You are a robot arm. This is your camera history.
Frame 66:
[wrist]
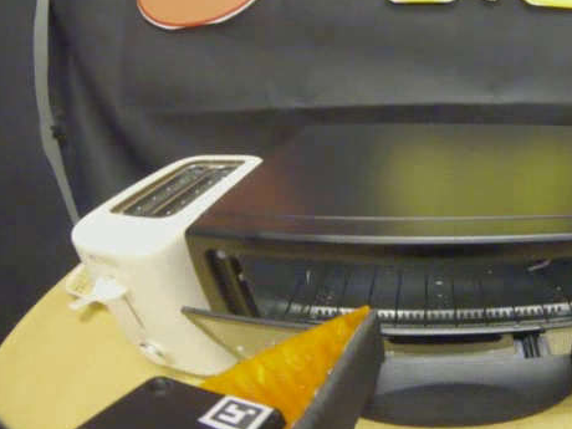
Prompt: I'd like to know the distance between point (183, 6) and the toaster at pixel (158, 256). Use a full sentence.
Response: Point (183, 6) and the toaster at pixel (158, 256) sit about 53.1 centimetres from each other.

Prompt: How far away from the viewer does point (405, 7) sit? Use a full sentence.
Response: The distance from the camera to point (405, 7) comes out to 49.5 centimetres.

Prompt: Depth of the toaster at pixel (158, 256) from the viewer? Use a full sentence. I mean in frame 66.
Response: The camera sees the toaster at pixel (158, 256) at a depth of 27.2 centimetres.

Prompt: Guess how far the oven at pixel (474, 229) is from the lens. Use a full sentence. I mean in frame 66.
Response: The z-distance from the camera to the oven at pixel (474, 229) is 17.3 centimetres.

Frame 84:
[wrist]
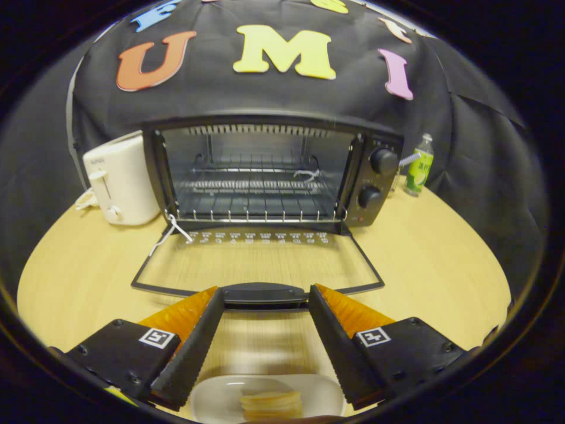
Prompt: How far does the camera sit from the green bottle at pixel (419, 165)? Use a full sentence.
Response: Looking through the camera, the green bottle at pixel (419, 165) is about 41.6 centimetres away.

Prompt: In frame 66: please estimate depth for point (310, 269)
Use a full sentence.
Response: The distance from the camera to point (310, 269) is 37.3 centimetres.

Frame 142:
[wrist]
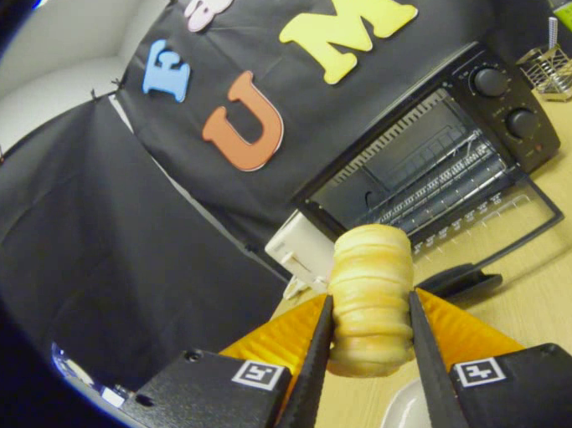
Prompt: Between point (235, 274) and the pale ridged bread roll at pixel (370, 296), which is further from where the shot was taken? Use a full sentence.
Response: Comparing point (235, 274) and the pale ridged bread roll at pixel (370, 296), the more distant object is point (235, 274).

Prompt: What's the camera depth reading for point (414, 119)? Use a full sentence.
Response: The range from the camera to point (414, 119) is 25.7 centimetres.

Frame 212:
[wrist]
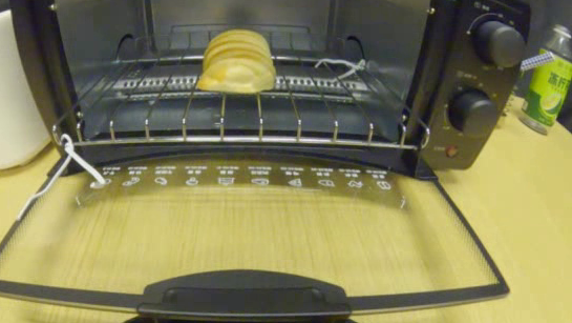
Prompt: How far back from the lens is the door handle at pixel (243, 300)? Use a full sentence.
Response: The camera is separated from the door handle at pixel (243, 300) by 11.5 centimetres.

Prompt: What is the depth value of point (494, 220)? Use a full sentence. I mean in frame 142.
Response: The distance from the camera to point (494, 220) is 23.9 centimetres.

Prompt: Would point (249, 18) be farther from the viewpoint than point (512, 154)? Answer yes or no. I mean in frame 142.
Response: Yes.

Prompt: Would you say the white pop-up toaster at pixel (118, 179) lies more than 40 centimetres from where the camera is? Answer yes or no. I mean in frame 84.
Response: No.

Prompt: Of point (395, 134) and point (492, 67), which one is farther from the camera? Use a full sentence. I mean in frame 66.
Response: Between point (492, 67) and point (395, 134), the object deeper in the scene is point (492, 67).

